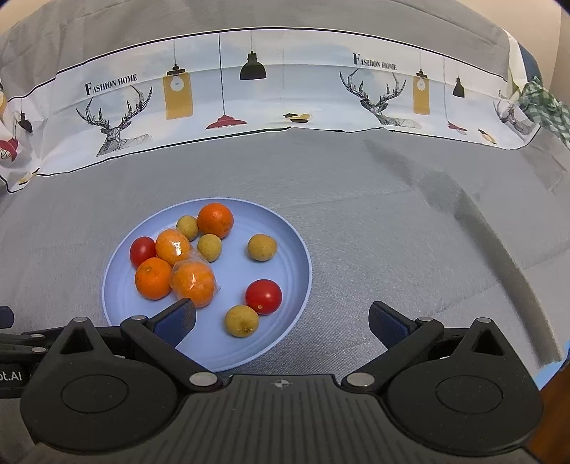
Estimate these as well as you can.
Q1. Where in the image do you see the light blue plate, and how far from the camera (in millimeters)?
A1. (285, 250), 273 millimeters

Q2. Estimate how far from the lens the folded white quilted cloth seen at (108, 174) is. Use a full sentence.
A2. I can't tell, because I don't see any folded white quilted cloth.

